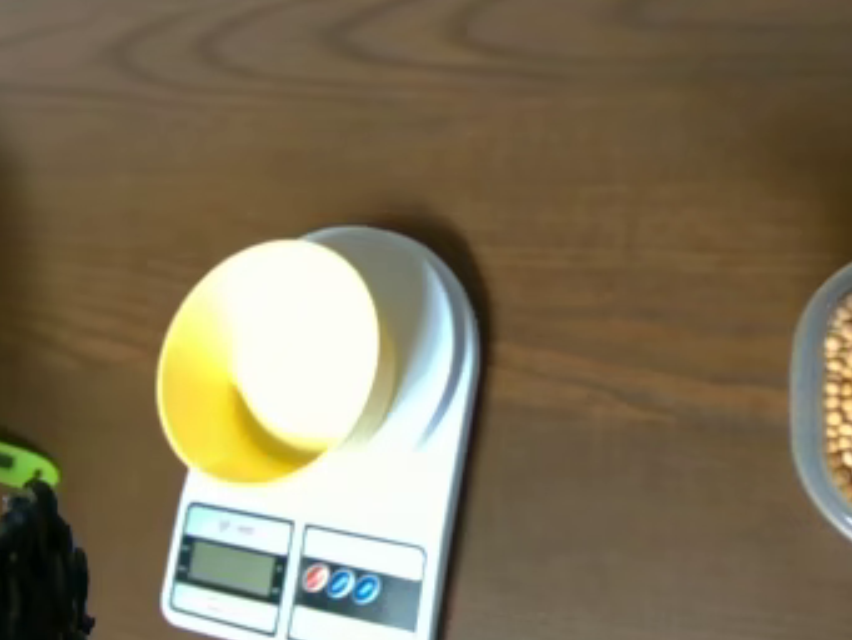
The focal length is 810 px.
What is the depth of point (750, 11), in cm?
46.0
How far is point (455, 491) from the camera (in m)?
0.396
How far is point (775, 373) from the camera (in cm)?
38.2
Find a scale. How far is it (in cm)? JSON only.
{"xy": [308, 553], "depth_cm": 40.5}
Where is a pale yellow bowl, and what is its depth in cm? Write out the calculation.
Pixel: (276, 366)
Opposite edges: (161, 413), (375, 310)
Span in the image = sqrt((375 - 161)^2 + (413 - 310)^2) = 237 px
True span: about 11.5 cm
Distance from the camera = focal length * true span / span in the image = 810 * 11.5 / 237 = 39.3 cm
